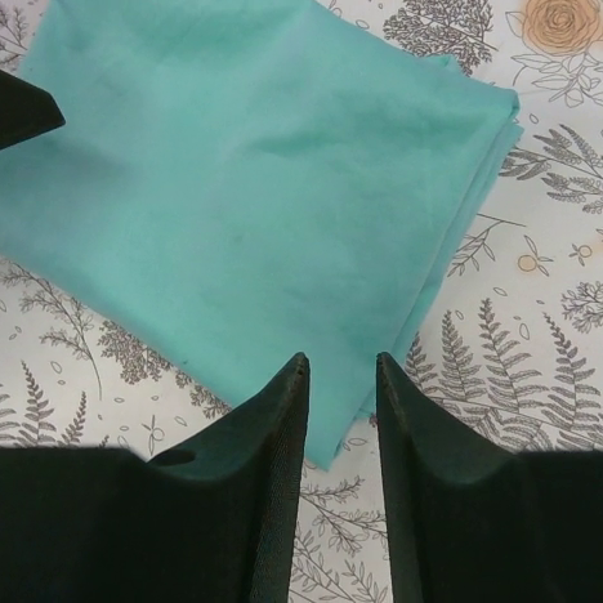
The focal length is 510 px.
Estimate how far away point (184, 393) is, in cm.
27.0
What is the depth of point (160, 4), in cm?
25.4
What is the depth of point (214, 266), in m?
0.25
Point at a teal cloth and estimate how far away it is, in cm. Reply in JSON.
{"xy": [263, 181], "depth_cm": 24.3}
